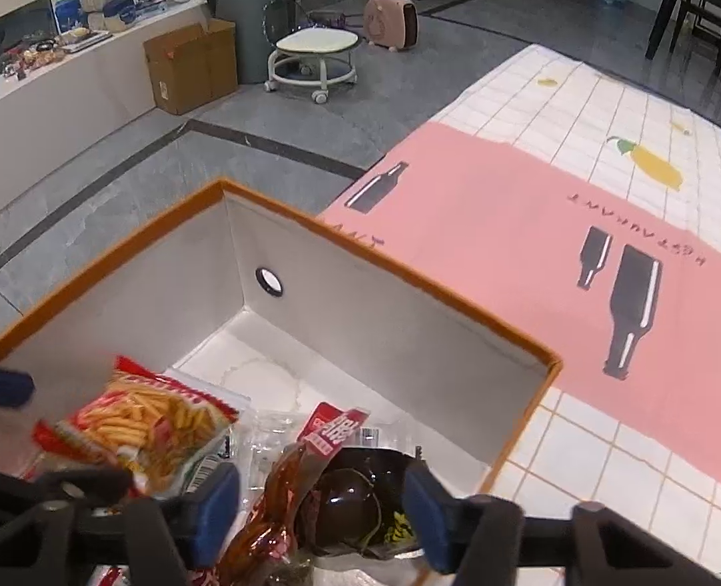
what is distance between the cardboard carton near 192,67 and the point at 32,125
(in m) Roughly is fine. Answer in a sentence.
A string stretched from the cardboard carton near 192,67 to the point at 32,125 would measure 0.50 metres.
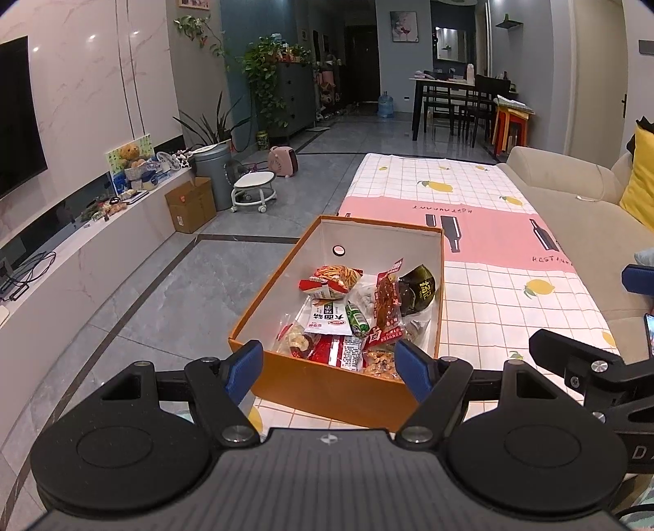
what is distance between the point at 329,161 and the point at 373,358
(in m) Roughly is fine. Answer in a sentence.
A string stretched from the point at 329,161 to the point at 373,358 would measure 2.35 metres.
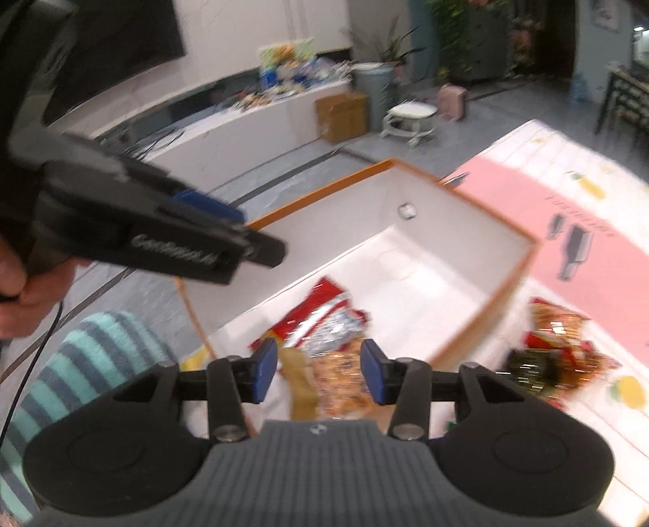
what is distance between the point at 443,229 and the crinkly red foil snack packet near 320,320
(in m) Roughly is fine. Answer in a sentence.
A string stretched from the point at 443,229 to the crinkly red foil snack packet near 320,320 would measure 0.19 metres.
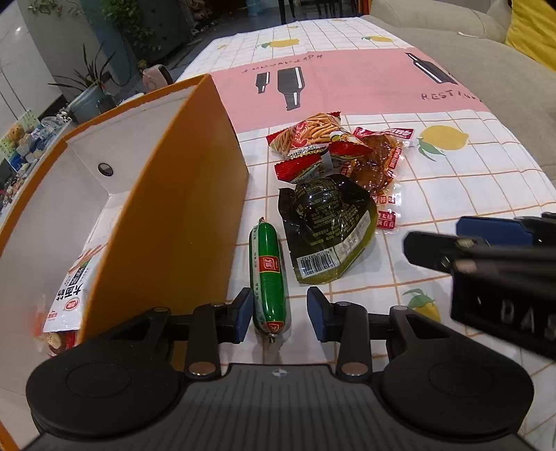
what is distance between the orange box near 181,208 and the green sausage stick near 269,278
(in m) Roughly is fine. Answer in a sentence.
A string stretched from the orange box near 181,208 to the green sausage stick near 269,278 would measure 0.07 metres.
